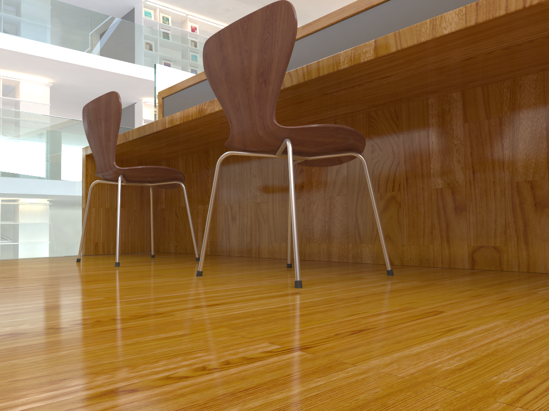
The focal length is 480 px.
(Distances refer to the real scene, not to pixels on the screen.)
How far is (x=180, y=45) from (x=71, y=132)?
672cm

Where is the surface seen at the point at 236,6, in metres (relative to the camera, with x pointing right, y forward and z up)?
(-0.79, 9.89, 4.14)

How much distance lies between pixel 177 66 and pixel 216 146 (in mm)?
6899

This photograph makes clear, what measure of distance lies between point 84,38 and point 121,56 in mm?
648

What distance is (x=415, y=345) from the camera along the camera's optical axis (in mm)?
536

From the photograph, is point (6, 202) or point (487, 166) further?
point (6, 202)

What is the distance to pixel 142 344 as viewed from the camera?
22.1 inches

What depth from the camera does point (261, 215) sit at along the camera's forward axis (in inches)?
86.6

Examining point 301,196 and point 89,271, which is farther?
point 301,196

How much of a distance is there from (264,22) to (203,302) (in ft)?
2.33

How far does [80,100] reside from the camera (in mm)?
9519

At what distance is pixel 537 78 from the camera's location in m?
1.33

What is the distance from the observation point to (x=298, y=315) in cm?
73

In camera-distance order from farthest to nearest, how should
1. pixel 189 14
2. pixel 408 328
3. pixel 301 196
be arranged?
1. pixel 189 14
2. pixel 301 196
3. pixel 408 328

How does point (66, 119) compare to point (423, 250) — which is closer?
point (423, 250)

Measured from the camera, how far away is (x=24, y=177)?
97.2 inches

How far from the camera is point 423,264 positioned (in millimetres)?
1577

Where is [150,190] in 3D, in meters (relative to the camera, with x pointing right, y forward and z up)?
(-0.59, 2.28, 0.07)

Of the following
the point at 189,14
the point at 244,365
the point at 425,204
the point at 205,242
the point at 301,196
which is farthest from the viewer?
the point at 189,14

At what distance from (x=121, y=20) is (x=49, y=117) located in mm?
6277

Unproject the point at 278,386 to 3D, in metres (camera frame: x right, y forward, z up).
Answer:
(0.00, 0.41, -0.15)

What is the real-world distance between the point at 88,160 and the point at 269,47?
1.81 m

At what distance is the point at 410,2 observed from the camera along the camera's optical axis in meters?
1.69
